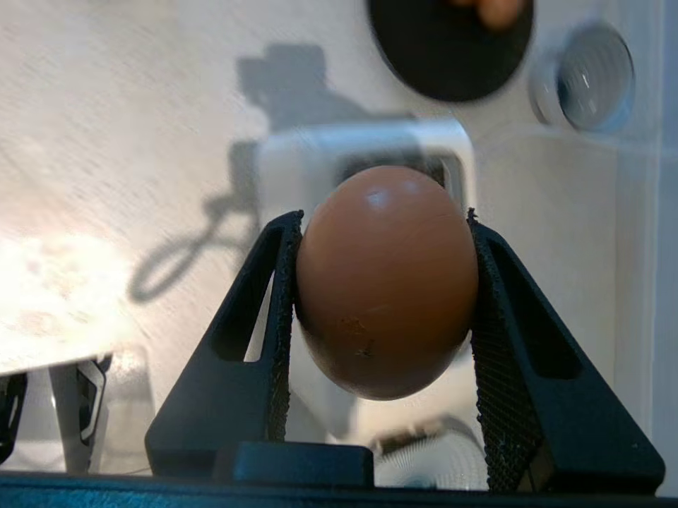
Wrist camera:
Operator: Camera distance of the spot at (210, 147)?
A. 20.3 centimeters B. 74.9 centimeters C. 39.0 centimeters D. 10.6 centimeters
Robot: C
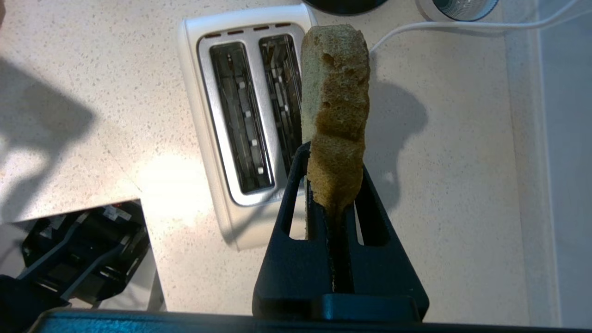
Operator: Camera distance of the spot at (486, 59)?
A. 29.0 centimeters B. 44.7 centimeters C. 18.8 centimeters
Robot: B
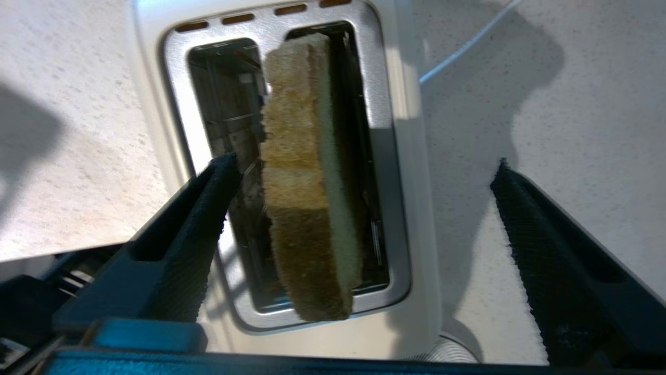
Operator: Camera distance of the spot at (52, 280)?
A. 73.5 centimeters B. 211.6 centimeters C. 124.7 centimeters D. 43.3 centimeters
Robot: A
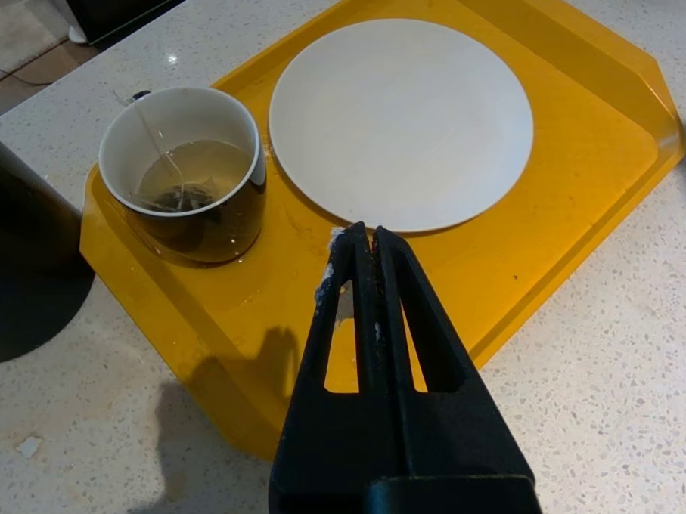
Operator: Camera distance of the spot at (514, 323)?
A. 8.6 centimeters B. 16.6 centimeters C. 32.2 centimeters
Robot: C
